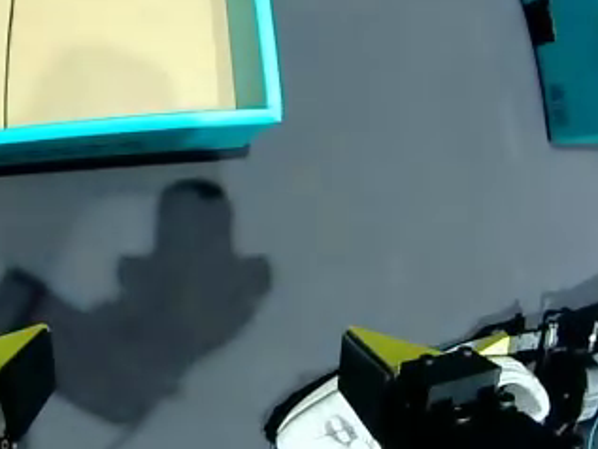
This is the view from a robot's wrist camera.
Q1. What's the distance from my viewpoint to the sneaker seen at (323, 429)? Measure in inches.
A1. 13

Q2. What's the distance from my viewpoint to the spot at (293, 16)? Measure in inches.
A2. 13

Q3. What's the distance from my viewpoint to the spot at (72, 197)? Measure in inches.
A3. 12

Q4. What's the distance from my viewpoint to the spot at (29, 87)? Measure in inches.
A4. 11

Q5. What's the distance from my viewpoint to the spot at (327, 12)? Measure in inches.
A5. 14

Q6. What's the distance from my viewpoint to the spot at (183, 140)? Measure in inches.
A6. 10

